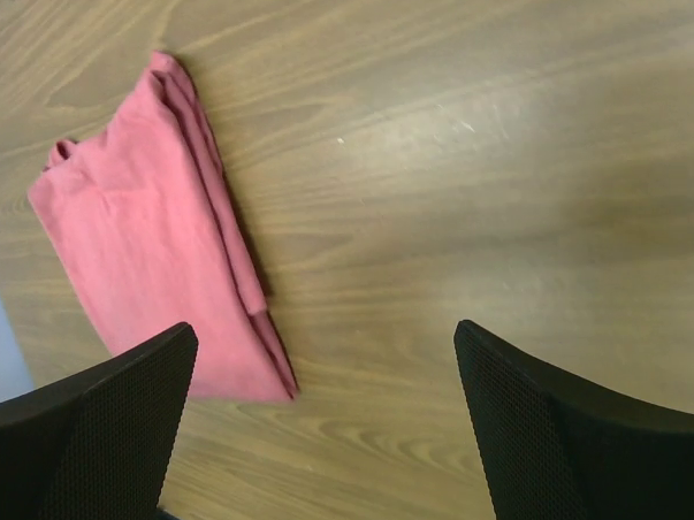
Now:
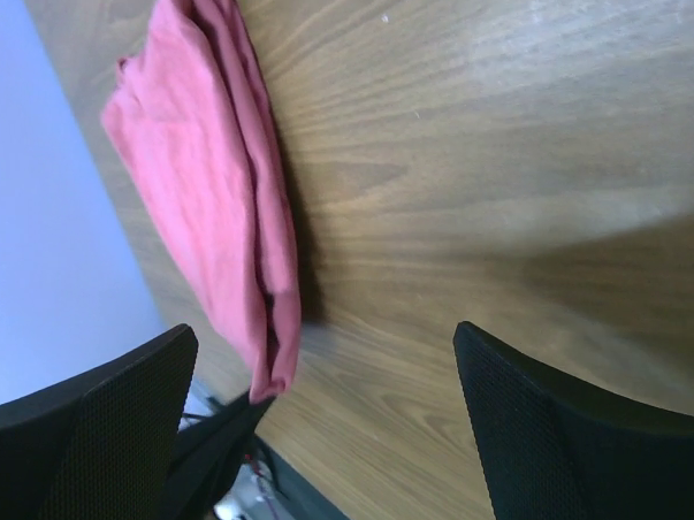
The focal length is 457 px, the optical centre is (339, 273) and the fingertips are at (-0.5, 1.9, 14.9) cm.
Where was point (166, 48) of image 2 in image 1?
[133, 128]
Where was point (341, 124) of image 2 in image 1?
[297, 206]
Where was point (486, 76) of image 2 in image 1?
[416, 180]
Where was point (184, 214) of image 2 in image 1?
[123, 274]
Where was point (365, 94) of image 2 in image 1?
[320, 186]
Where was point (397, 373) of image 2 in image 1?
[334, 400]
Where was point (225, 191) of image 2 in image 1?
[190, 239]
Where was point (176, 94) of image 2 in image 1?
[137, 165]
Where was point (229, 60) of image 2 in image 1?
[195, 136]
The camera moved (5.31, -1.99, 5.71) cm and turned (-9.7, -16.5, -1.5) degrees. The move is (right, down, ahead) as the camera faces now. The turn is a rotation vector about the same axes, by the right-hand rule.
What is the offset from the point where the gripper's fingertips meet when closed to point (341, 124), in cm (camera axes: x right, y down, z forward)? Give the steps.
Same point in image 1: (297, 206)
Lens distortion: small
Without the rotation = (297, 206) rotated by (9.7, 16.5, 1.5) degrees = (434, 122)
Disparity in x = 434 - 341 = 93 px
Pixels from centre = 434 - 339 = 95 px
Depth = (focal length * move right - pixels from centre * move ahead) / disparity = (457 * 5.31 - 95 * 5.71) / 93 = (2426.67 - 542.45) / 93 = 1884.22 / 93 = 20.3 cm
Right of the camera = (x - centre x) * depth / focal length = (341 - 339) * 20.3 / 457 = 0.1 cm
Down from the camera = (y - centre y) * depth / focal length = (124 - 273) * 20.3 / 457 = -6.6 cm
Offset = (right, down, depth) - fingertips = (0.1, -6.6, 20.3) - (-0.5, 1.9, 14.9) = (0.6, -8.5, 5.4) cm
Between the fingers? no
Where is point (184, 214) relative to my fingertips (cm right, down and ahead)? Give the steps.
Same point in image 1: (123, 274)
Lens distortion: small
Without the rotation = (123, 274) rotated by (9.7, 16.5, 1.5) degrees = (268, 195)
Disparity in x = 268 - 184 = 84 px
Pixels from centre = 268 - 339 = -71 px
Depth = (focal length * move right - pixels from centre * move ahead) / disparity = (457 * 5.31 - (-71) * 5.71) / 84 = (2426.67 - (-405.41)) / 84 = 2832.08 / 84 = 33.7 cm
Right of the camera = (x - centre x) * depth / focal length = (184 - 339) * 33.7 / 457 = -11.4 cm
Down from the camera = (y - centre y) * depth / focal length = (214 - 273) * 33.7 / 457 = -4.4 cm
Offset = (right, down, depth) - fingertips = (-11.4, -4.4, 33.7) - (-0.5, 1.9, 14.9) = (-10.9, -6.3, 18.8) cm
Between the fingers? no
